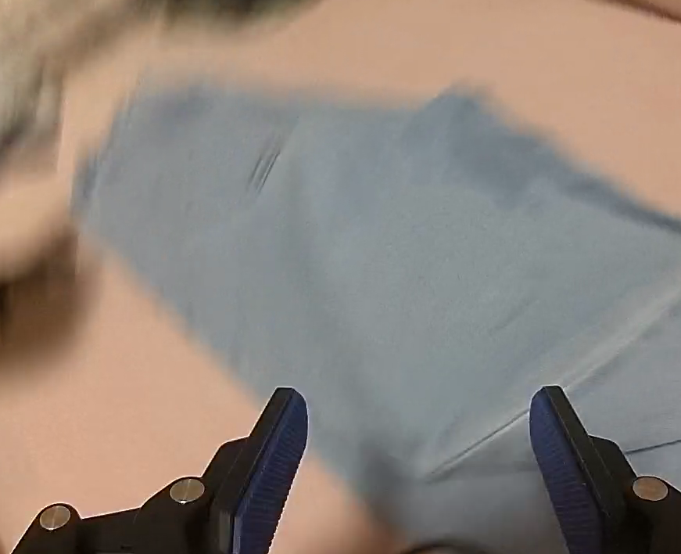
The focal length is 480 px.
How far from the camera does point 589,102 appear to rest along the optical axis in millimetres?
308

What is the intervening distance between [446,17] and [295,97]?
0.620 feet

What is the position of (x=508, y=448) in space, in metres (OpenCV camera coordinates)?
(0.068, 0.073, 0.183)

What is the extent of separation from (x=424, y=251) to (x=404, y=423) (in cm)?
9.6

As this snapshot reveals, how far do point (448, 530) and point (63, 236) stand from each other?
35.9cm

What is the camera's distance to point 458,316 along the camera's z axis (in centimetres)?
22.7

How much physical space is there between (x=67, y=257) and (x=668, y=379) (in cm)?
40.6

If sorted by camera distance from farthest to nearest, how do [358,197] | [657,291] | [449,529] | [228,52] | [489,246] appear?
[228,52] → [358,197] → [489,246] → [657,291] → [449,529]

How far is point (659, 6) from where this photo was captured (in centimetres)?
32.0

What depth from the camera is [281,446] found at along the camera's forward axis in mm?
98

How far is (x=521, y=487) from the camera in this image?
172mm

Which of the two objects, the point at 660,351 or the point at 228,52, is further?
the point at 228,52

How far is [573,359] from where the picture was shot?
0.649ft

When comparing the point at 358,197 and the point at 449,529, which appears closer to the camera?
the point at 449,529

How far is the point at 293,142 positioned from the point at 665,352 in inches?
11.07

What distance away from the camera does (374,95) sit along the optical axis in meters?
0.369

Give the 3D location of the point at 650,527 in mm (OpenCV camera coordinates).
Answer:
(46, 40, 56)

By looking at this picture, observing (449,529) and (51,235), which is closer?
(449,529)

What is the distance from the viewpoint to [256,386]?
23.2 centimetres

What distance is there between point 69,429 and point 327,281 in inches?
7.10

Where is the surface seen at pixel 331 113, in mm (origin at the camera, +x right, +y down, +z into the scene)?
(-10, -127, 363)

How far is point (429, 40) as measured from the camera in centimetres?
41.2

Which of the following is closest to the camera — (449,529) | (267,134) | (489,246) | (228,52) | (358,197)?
(449,529)
